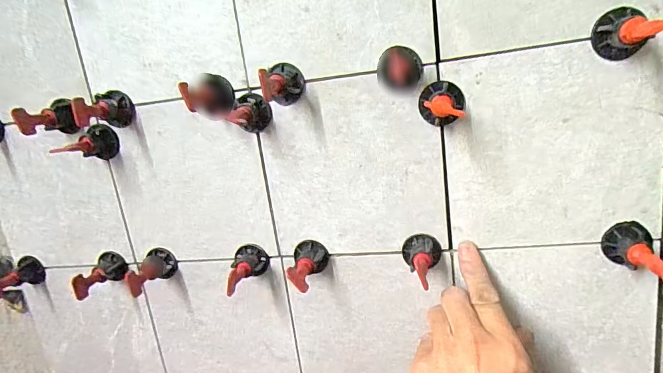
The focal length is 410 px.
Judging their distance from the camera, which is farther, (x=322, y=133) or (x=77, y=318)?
(x=77, y=318)

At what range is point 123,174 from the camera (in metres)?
0.38

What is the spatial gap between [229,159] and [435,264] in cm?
19.7

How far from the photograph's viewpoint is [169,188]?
14.56 inches

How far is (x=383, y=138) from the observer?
1.050 feet

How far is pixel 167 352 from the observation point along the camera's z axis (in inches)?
16.61

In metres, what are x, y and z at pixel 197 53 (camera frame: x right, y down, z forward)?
(-0.109, -0.109, 0.331)

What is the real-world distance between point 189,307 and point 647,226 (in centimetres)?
39.7

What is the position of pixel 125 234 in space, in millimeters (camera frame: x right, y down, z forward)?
(-199, 46, 393)

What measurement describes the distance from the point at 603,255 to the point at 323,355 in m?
0.25

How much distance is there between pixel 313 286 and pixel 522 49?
0.25 m

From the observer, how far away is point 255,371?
1.347ft

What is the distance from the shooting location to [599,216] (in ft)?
1.00

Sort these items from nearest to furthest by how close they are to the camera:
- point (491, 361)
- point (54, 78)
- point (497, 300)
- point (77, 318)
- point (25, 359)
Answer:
point (491, 361), point (497, 300), point (54, 78), point (77, 318), point (25, 359)

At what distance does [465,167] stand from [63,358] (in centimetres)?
47.5

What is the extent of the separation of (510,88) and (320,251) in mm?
198

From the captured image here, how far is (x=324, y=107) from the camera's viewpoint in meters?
0.32

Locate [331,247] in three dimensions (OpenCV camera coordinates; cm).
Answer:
(0.0, 5.3, 35.5)

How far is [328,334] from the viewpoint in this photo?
0.38 m

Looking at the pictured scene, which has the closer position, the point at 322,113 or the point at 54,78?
the point at 322,113

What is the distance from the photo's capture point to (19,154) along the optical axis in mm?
393

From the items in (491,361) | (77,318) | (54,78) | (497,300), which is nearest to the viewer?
(491,361)

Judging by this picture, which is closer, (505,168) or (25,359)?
(505,168)
